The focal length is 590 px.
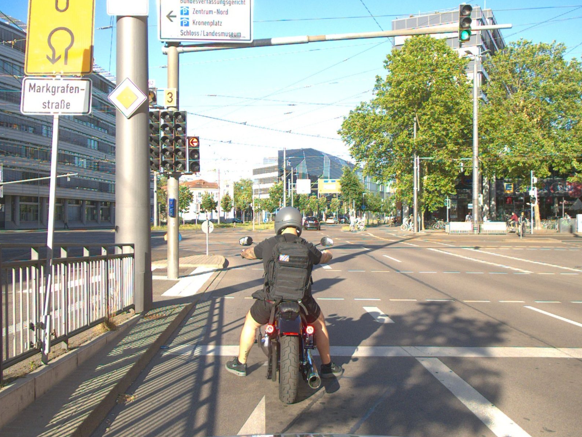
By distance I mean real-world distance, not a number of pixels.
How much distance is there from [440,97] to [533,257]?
131 feet

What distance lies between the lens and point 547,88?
198ft

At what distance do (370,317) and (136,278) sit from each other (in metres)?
3.53

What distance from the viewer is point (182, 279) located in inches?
539

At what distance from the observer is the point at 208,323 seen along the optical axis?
8.39m

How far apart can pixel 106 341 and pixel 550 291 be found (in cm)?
1008

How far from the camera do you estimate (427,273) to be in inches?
652

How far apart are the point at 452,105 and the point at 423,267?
4704 centimetres

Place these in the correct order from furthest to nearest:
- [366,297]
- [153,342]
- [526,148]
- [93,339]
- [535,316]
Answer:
[526,148]
[366,297]
[535,316]
[153,342]
[93,339]

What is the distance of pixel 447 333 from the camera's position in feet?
26.0

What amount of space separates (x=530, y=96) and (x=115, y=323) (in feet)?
204

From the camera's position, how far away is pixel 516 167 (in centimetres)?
6532

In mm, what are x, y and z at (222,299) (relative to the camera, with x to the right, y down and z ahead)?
(-1271, 1412, 10865)

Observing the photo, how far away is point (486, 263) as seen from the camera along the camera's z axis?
20.1m

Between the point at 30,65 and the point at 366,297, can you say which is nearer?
the point at 30,65

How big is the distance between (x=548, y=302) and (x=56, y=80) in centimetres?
934

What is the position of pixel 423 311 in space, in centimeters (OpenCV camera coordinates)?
(216, 145, 965)

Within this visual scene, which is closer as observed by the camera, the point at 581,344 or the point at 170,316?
the point at 581,344

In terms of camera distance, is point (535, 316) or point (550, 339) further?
point (535, 316)

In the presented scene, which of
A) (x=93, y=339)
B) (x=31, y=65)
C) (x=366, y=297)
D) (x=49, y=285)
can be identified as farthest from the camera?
(x=49, y=285)

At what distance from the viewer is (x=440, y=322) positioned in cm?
880

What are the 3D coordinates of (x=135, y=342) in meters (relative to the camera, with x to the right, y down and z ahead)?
(-1.71, 1.31, 6.48)

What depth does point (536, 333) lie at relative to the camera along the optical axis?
8.14 m
